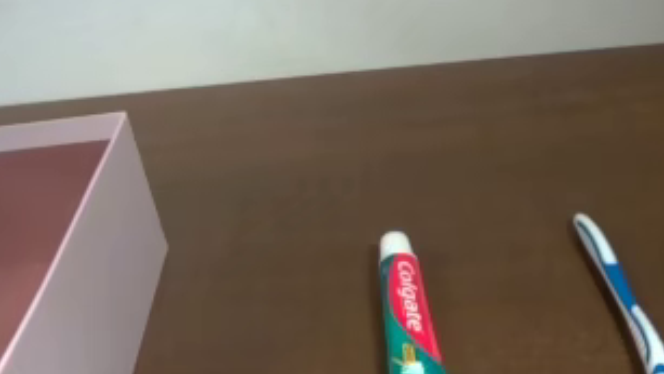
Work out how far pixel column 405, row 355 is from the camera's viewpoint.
Approx. 30.7 cm
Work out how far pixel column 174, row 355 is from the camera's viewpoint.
Approx. 35.1 cm
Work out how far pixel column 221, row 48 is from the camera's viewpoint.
Approx. 62.2 cm
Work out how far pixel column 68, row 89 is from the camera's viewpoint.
Approx. 64.8 cm
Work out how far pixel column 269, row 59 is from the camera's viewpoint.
Approx. 62.6 cm
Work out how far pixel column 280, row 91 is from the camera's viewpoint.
Approx. 60.7 cm
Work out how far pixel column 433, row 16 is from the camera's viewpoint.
Approx. 60.0 cm
